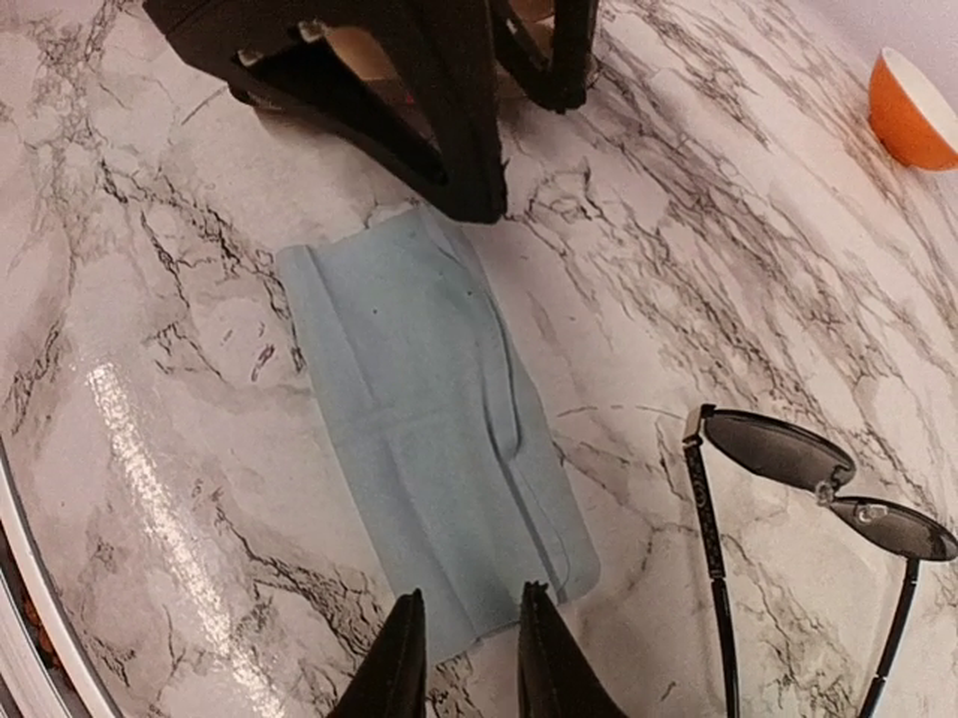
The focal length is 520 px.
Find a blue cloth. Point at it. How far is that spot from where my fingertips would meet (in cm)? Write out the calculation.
Where the fingertips would meet: at (472, 616), depth ≈ 9.4 cm
Blue cloth: at (430, 404), depth ≈ 15.8 cm
Forward = object depth - fingertip depth = 15.8 - 9.4 = 6.4 cm
Right of the fingertips ≈ -1.2 cm
Down from the fingertips ≈ -3.7 cm
Distance = √(forward² + right² + down²) = √(6.4² + (-1.2)² + (-3.7)²) = 7.5 cm
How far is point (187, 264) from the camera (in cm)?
16.0
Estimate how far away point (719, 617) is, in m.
0.13
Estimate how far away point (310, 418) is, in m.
0.15
